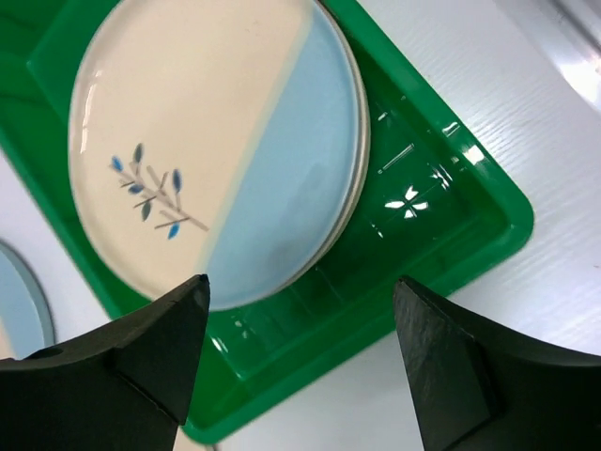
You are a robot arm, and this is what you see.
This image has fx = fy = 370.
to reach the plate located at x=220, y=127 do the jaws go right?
no

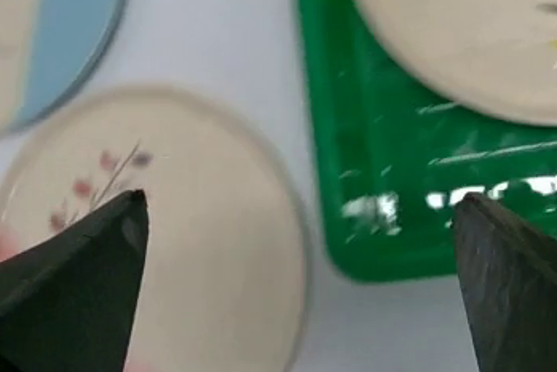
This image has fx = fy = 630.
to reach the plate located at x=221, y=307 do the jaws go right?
no

